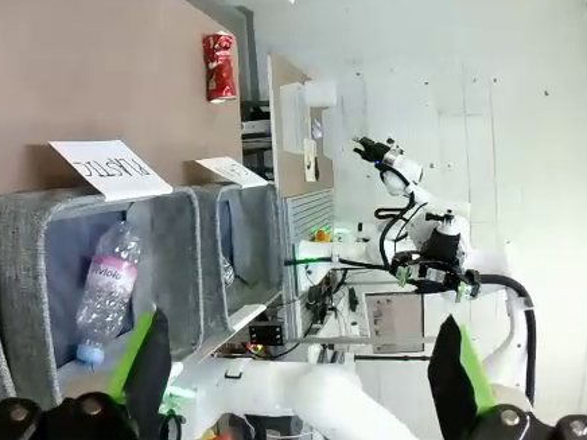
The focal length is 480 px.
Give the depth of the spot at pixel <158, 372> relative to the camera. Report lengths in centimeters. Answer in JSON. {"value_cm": 13.1}
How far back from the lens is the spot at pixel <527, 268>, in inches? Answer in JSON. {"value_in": 93.6}
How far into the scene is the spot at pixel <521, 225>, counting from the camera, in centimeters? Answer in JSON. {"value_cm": 236.6}
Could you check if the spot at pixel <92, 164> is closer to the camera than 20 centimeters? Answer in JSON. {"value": false}
